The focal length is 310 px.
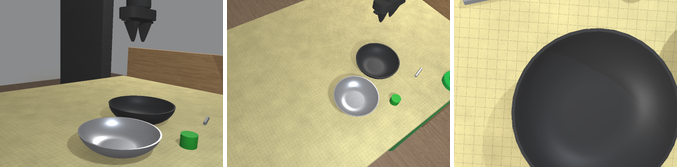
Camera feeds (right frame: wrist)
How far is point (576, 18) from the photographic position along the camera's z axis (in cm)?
34.4

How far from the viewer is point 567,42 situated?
0.31 metres

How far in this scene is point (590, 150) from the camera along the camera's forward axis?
33.4cm

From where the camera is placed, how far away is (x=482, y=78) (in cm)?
33.9

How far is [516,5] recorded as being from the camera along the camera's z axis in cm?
34.3

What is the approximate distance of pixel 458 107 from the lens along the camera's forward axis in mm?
337

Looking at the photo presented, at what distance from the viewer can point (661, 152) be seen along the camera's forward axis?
306 millimetres

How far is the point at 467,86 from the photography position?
13.31 inches

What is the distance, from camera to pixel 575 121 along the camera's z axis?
0.34 metres
